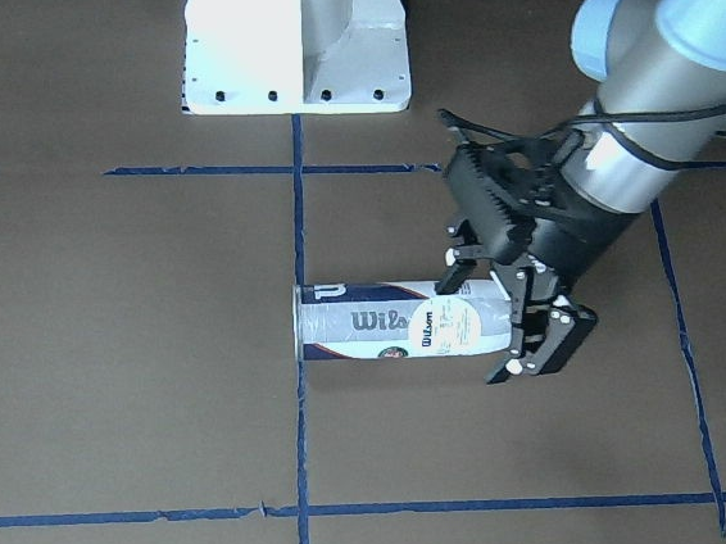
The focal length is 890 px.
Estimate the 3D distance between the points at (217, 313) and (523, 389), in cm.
32.3
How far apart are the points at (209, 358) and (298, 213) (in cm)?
19.7
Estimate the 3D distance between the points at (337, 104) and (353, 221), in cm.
15.5
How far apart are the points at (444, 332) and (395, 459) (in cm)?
13.1
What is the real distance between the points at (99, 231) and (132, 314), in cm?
11.0
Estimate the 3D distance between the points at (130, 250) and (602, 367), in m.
0.510
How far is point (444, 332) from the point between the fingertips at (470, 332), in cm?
12.9
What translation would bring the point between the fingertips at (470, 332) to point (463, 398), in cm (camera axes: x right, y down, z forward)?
1.3, 5.2, 16.4
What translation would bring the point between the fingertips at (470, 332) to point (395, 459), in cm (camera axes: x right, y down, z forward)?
-5.6, 11.2, 13.2
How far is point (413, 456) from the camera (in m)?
0.856
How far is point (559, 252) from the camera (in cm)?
60.7
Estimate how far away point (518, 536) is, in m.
0.833
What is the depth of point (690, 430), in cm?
88.7
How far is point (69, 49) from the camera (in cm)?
105.2
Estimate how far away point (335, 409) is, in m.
0.879
